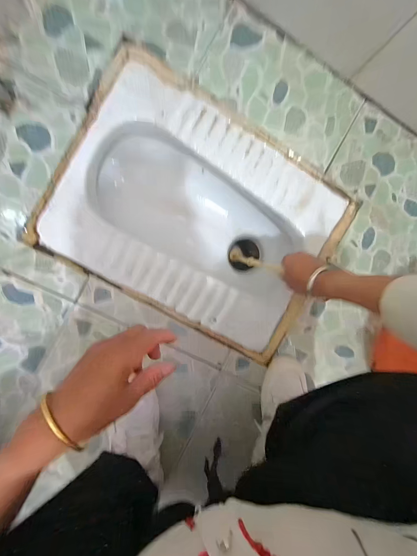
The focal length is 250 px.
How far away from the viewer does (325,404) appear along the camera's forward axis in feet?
1.253

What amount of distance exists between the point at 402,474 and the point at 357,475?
0.185 feet

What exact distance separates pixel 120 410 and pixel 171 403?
27.7 cm

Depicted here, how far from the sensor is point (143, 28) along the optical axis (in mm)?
430

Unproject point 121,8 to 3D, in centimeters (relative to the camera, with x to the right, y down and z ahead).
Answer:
(-14.4, -44.5, 42.1)

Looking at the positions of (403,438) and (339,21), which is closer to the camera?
(403,438)

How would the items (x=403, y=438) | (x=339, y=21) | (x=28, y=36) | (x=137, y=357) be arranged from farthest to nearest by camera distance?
(x=339, y=21) > (x=28, y=36) > (x=403, y=438) > (x=137, y=357)

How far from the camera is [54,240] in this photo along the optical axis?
1.468 ft

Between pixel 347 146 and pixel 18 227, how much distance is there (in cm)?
63.0

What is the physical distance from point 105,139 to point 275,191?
0.330m

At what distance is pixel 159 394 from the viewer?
0.476 metres

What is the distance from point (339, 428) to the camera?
354 millimetres

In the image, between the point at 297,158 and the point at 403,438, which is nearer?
the point at 403,438

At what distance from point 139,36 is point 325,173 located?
41.3cm

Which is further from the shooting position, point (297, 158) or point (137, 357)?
point (297, 158)

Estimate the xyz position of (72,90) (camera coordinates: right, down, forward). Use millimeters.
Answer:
(-227, -312, 423)

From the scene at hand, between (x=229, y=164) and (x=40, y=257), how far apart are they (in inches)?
15.02

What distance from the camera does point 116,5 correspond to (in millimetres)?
419

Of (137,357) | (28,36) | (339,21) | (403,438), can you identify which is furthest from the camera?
(339,21)

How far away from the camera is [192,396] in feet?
1.632

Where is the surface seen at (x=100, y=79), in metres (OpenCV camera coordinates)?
(-0.183, -0.337, 0.431)

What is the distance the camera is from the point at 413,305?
256mm

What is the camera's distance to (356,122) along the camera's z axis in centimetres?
50.3
